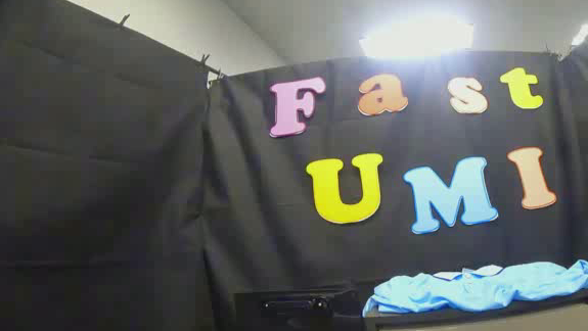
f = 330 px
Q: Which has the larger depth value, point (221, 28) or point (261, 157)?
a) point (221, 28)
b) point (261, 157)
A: a) point (221, 28)
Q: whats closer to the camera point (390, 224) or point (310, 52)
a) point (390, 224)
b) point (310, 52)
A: a) point (390, 224)
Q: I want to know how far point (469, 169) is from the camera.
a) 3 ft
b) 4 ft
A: b) 4 ft
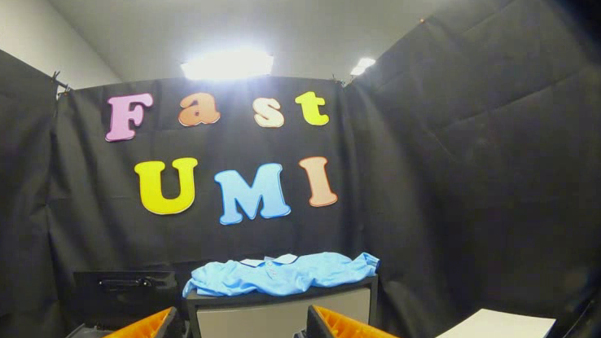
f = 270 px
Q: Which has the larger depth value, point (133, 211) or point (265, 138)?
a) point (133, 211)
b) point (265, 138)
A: b) point (265, 138)
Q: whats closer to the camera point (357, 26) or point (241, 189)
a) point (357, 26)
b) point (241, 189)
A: b) point (241, 189)
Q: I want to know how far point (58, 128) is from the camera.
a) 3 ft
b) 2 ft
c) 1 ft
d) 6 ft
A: a) 3 ft
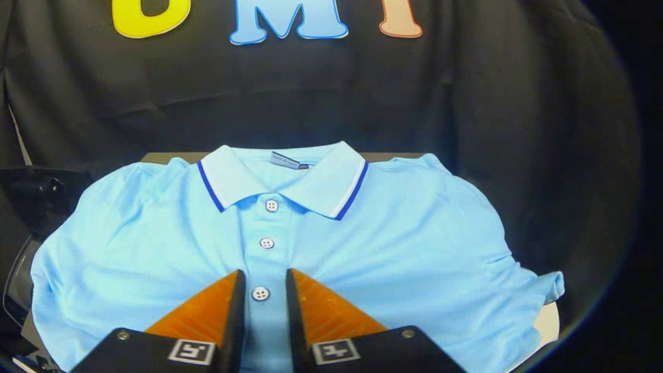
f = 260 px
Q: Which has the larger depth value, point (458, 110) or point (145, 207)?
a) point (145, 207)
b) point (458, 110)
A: b) point (458, 110)
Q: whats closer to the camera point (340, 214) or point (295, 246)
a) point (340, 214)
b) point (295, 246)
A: b) point (295, 246)
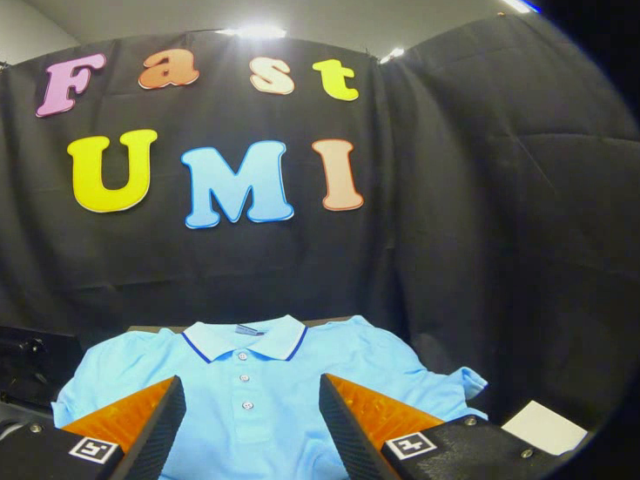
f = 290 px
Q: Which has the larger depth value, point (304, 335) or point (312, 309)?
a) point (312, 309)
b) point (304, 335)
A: a) point (312, 309)
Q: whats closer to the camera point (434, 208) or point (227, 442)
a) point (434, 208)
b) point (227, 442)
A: b) point (227, 442)
